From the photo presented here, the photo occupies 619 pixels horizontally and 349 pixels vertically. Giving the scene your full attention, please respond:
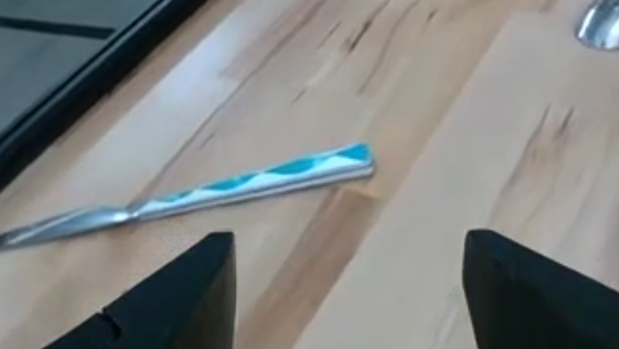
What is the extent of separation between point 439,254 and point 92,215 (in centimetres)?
18.6

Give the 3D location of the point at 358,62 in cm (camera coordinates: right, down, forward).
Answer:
(2.8, -6.5, 37.2)

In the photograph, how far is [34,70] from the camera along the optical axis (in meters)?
2.382

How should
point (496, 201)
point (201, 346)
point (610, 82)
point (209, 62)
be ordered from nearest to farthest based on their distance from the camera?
point (201, 346)
point (496, 201)
point (610, 82)
point (209, 62)

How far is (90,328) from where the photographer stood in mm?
71

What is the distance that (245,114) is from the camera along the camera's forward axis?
0.369 meters

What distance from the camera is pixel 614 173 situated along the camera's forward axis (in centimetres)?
26.6

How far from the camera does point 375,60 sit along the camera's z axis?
0.368 m

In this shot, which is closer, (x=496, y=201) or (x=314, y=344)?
(x=314, y=344)

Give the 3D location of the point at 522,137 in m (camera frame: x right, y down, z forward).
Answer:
(0.097, -0.017, 0.294)

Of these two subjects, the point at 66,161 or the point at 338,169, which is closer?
the point at 338,169

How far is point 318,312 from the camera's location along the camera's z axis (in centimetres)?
26.0

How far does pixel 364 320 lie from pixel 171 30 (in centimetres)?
29.0

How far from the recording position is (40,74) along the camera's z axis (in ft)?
7.693

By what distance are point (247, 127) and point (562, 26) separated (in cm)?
17.8

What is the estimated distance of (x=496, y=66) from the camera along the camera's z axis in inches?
13.15

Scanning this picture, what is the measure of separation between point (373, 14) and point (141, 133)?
0.531 feet

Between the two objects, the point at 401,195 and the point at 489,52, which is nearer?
the point at 401,195

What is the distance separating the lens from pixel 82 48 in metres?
2.386

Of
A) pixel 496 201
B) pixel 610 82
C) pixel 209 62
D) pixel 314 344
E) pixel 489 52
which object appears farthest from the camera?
pixel 209 62

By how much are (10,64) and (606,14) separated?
254.0 centimetres

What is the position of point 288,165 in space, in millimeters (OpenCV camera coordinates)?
(-10, -5, 315)

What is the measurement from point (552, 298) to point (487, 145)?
226mm
